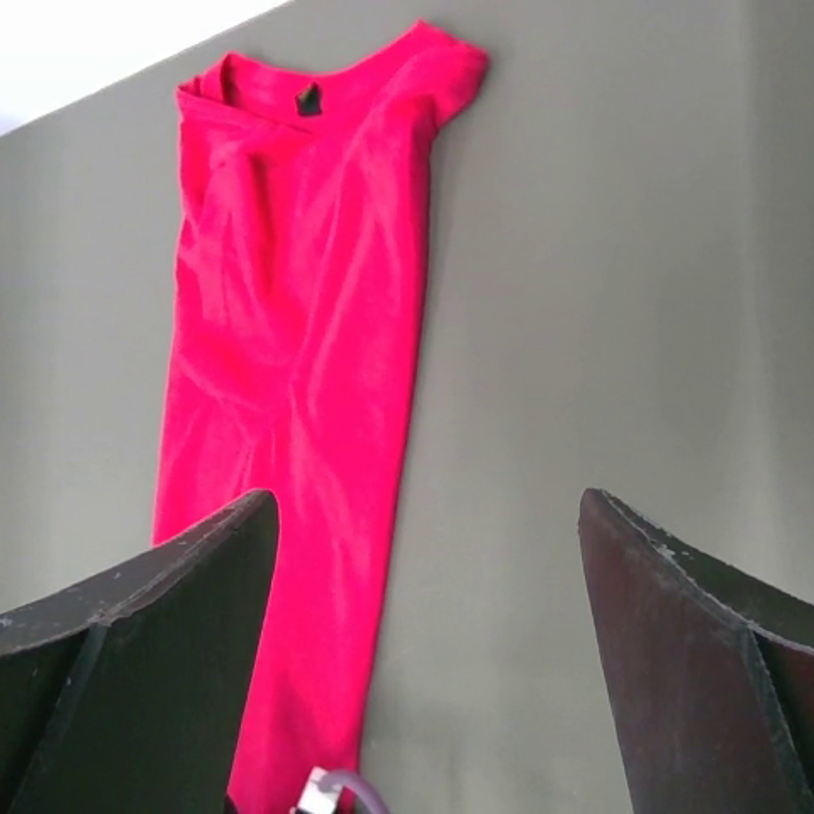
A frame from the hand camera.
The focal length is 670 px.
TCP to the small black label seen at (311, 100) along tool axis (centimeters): 31.9
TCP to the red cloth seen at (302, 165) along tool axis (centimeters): 29.2
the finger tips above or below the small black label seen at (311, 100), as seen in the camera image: below
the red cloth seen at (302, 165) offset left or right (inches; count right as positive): -3.2
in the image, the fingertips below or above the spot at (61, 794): above
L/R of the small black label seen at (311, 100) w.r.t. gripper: left
